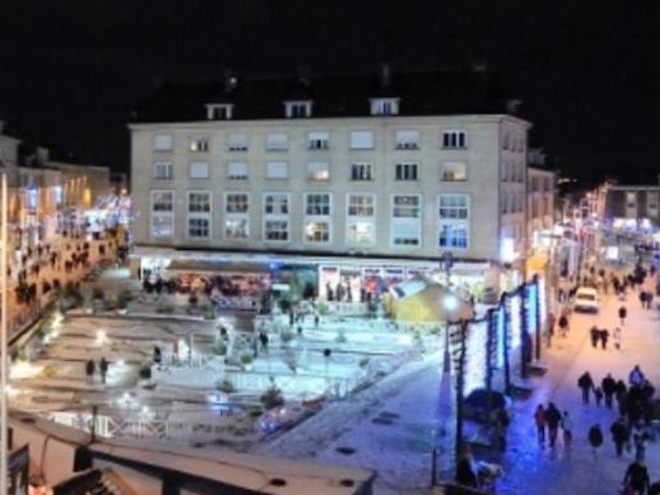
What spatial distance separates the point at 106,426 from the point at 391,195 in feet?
107

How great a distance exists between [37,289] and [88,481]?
128 ft

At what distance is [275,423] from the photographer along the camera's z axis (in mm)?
31948

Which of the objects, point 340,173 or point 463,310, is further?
point 340,173

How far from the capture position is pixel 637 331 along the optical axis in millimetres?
56510

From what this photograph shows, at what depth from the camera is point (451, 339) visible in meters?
31.6

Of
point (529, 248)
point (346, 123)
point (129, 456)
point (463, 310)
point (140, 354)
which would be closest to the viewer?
point (129, 456)

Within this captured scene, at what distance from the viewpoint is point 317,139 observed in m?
60.8

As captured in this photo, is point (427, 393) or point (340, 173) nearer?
point (427, 393)

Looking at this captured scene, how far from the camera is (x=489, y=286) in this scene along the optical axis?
5915cm

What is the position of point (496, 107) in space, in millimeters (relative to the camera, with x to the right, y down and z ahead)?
(9493, -8261, 58951)

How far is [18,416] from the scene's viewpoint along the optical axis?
2389cm

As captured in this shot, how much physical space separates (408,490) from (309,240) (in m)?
36.2

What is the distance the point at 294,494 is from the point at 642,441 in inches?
617

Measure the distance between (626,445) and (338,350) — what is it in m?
15.2

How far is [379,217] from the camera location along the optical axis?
198 feet

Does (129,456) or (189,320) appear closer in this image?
(129,456)

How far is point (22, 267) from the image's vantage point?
2359 inches

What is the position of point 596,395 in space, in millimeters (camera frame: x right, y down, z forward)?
(9592, 5557, 37489)

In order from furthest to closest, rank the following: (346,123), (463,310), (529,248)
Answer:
(529,248), (346,123), (463,310)

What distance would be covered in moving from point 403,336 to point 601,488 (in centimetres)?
1980

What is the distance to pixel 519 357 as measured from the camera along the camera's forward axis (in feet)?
141

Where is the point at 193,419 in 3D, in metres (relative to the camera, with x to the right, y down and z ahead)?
(-4.83, 6.14, 32.74)
